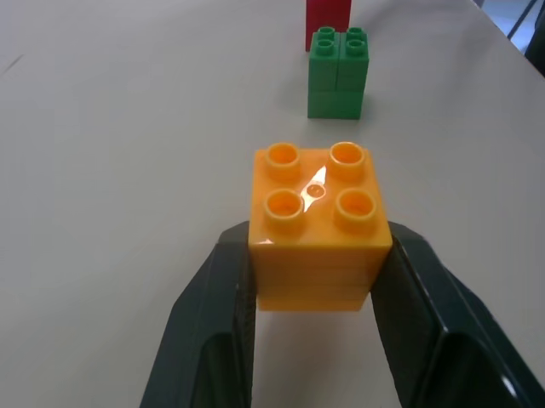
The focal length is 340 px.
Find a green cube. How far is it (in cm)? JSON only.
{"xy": [324, 47], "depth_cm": 17.6}
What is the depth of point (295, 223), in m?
0.07
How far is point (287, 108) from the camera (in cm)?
20.9
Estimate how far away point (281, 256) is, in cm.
7.7
